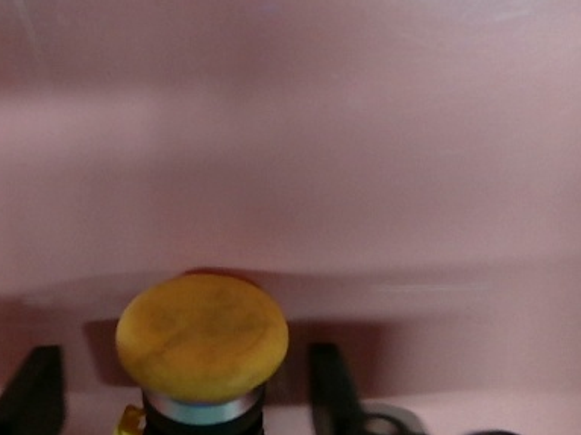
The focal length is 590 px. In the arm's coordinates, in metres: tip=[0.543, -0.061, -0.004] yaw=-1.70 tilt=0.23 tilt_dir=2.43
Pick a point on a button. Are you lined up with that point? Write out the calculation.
Button: pixel (199, 343)
Spot straight below the gripper: (186, 373)
Offset right in the image ≈ 0.009 m
Offset up in the image ≈ 0.026 m
Image right, in the arm's axes = (cos(yaw), sin(yaw)) = (cos(-1.70), sin(-1.70)) = (-0.129, -0.992)
Image up, in the arm's axes = (-sin(yaw), cos(yaw)) = (0.992, -0.129)
Move = offset right × image right + offset up × image up = 0.009 × (-0.129, -0.992) + 0.026 × (0.992, -0.129) = (0.025, -0.012) m
Target = tip + move = (0.543, -0.061) + (0.025, -0.012) = (0.568, -0.073) m
Distance to move = √(0.025² + (-0.012)²) = 0.028 m
Lined up (within 0.02 m)? 0.028 ≥ 0.02, so no
